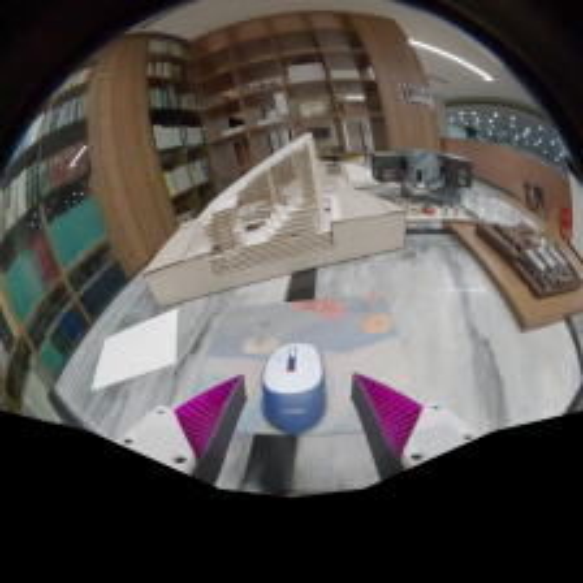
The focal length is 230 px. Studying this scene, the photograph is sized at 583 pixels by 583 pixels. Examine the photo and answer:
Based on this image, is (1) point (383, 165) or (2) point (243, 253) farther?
(1) point (383, 165)

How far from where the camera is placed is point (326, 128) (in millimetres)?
4815

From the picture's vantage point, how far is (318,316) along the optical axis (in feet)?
1.077

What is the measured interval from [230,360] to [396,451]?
0.832 feet

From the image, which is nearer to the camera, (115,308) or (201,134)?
(115,308)

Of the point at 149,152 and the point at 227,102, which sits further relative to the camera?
the point at 227,102

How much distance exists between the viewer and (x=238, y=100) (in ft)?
6.637

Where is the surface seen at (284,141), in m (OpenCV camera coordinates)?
(-0.198, -4.261, 5.504)

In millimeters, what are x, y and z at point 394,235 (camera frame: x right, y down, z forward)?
(212, -115, 429)

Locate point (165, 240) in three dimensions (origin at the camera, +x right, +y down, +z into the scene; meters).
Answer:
(-1.031, -0.409, 1.619)

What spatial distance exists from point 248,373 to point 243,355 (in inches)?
1.28

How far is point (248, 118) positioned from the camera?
2.115 metres

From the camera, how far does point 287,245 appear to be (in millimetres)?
411

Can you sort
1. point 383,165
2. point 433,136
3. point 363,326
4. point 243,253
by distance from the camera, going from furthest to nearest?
point 433,136 → point 383,165 → point 243,253 → point 363,326

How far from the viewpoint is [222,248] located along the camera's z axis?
15.48 inches

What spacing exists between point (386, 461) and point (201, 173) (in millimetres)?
2800

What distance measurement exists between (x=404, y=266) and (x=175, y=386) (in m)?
0.432

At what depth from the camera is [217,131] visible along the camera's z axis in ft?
8.165

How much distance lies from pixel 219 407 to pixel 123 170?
1.784 m

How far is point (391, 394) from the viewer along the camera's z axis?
0.381ft

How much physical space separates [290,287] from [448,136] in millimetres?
7796

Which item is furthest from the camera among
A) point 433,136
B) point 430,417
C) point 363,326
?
point 433,136

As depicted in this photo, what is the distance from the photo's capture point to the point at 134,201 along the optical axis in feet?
4.108
